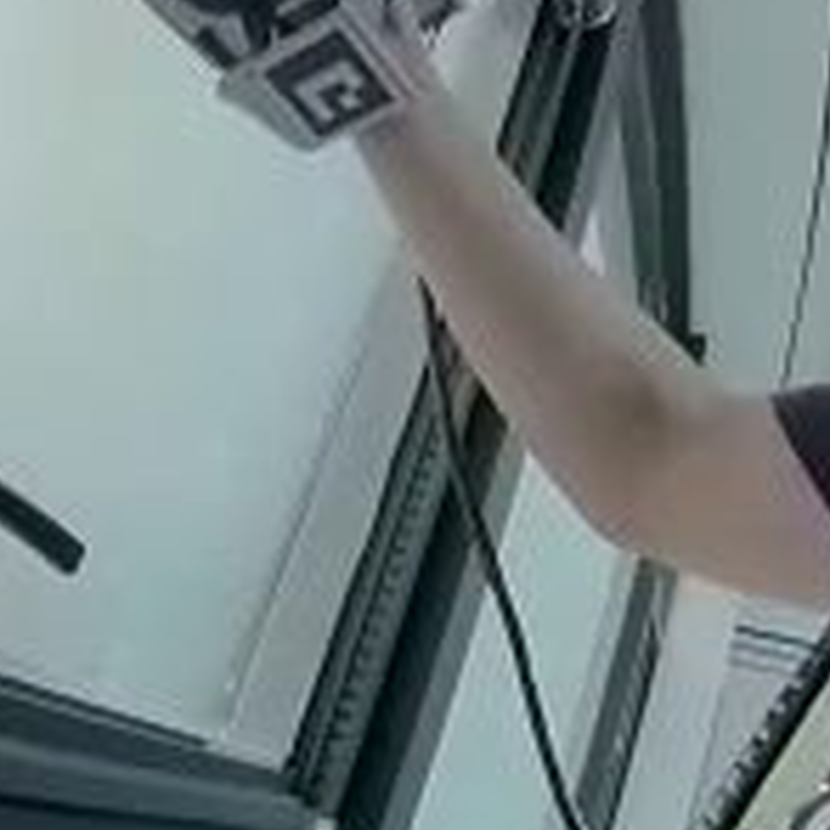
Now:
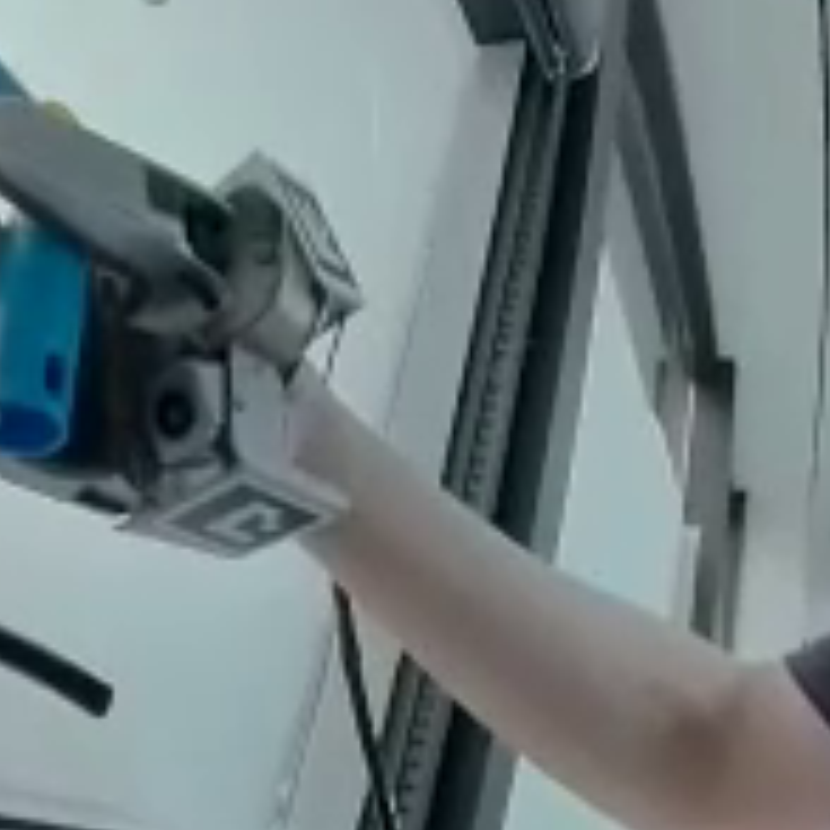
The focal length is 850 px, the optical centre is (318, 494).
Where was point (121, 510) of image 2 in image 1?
moved
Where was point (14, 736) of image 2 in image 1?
out of view
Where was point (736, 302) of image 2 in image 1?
[713, 280]
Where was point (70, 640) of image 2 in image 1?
[45, 492]
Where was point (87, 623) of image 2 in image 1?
[63, 474]
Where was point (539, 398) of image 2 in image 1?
hidden
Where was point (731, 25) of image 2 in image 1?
[745, 3]
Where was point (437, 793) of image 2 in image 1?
[379, 702]
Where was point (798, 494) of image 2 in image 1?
hidden
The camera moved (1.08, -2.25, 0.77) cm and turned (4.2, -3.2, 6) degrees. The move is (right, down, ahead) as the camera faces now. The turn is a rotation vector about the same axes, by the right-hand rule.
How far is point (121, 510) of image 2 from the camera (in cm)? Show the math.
Match in image 1: it moved, so can't triangulate
Estimated depth ~ 31.1 cm
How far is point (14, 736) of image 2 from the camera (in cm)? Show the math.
Match in image 1: out of view, so can't triangulate
Estimated depth ~ 35.3 cm
